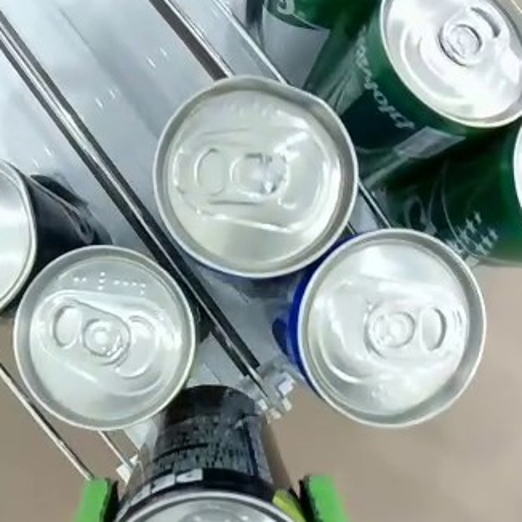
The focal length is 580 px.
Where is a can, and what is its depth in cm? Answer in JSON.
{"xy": [253, 165], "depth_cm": 14.1}
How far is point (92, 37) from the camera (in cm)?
26.7
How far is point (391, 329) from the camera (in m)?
0.145
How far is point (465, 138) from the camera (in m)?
0.150
